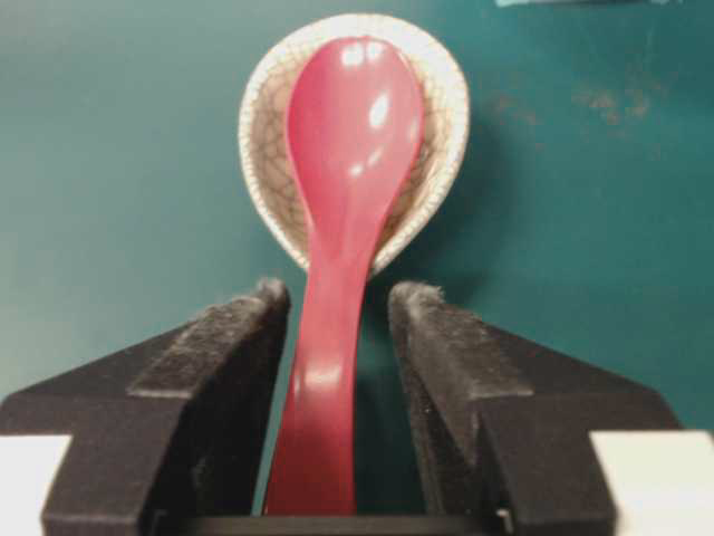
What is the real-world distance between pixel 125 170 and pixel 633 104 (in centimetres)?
16.3

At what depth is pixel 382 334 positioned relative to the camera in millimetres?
195

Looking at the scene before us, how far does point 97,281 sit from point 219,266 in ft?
0.115

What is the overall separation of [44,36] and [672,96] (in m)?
0.219

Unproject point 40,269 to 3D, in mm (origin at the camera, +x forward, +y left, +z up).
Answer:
(211, 91, 3)

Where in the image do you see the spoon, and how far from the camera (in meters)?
(351, 146), 0.199 meters

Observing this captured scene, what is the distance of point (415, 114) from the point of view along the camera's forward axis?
0.655 feet

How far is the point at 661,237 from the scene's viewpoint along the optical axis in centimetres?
20.6

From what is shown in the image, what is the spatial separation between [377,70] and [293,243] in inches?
2.42

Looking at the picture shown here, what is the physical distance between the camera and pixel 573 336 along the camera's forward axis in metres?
0.192

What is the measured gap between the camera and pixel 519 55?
245mm

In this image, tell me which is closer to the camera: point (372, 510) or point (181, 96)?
point (372, 510)

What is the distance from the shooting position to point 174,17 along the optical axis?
26.4cm

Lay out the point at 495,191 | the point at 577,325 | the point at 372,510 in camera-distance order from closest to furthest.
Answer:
the point at 372,510 → the point at 577,325 → the point at 495,191

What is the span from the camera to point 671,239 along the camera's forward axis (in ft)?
0.674

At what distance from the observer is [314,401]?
0.165m

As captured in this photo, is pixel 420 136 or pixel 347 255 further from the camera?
pixel 420 136

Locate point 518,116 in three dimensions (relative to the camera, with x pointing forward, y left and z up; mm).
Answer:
(231, -53, 52)
